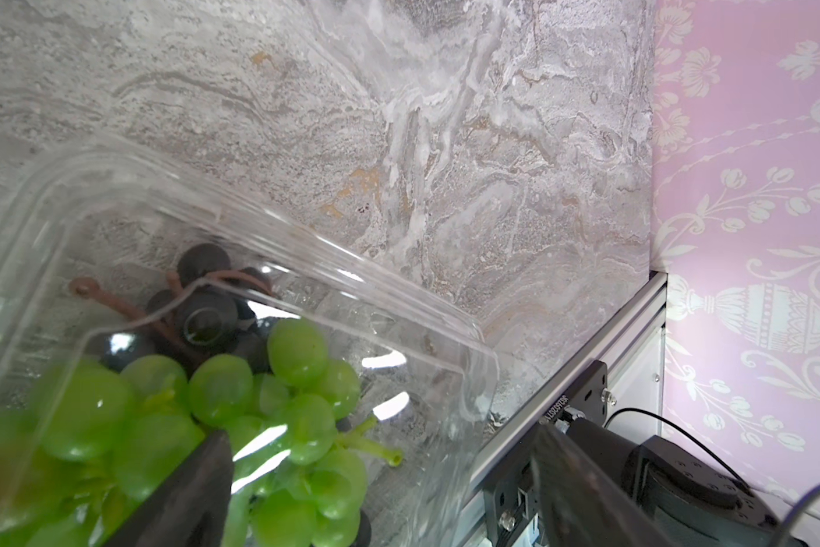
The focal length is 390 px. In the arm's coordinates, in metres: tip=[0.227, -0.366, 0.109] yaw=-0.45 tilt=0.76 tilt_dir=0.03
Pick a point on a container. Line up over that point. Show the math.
Container: at (48, 318)
Where the gripper would land: (238, 323)
Offset right in the picture ≈ -0.061 m
Offset up in the picture ≈ 0.017 m
Picture right, in the arm's axes = (cos(yaw), sin(yaw)) = (cos(-0.45), sin(-0.45)) = (0.900, -0.435)
Picture up, in the arm's axes = (-sin(yaw), cos(yaw)) = (0.435, 0.900)
Move = offset right · picture right + offset up · picture up = -0.061 · (0.900, -0.435) + 0.017 · (0.435, 0.900) = (-0.048, 0.042) m
New position = tip + move = (0.227, -0.366) + (-0.048, 0.042) = (0.179, -0.324) m
Length of the move = √((-0.048)² + 0.042²) = 0.064 m
Already lined up (within 0.02 m)? 0.064 ≥ 0.02, so no
